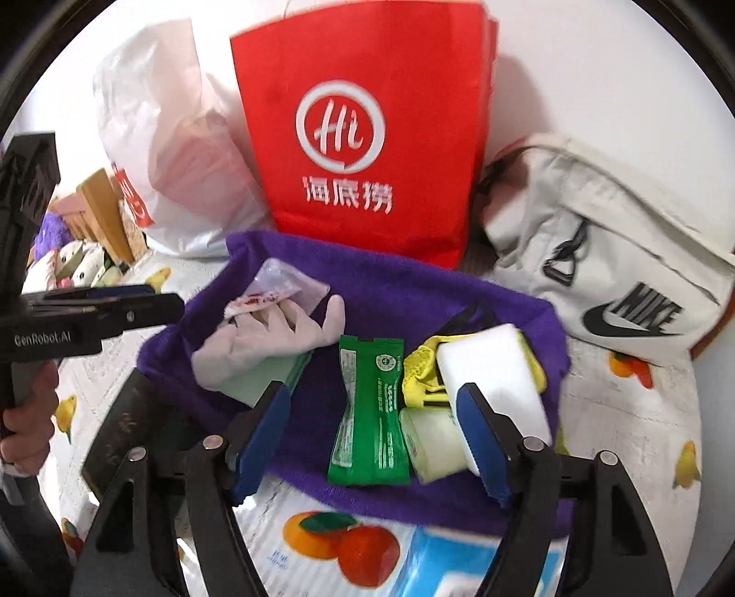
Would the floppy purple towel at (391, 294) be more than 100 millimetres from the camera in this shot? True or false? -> True.
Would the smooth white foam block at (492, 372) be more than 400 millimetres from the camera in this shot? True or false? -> False.
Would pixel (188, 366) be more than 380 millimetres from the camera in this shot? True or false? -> False.
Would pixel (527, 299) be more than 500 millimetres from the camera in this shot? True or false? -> False.
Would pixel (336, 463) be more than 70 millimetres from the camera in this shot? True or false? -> True.
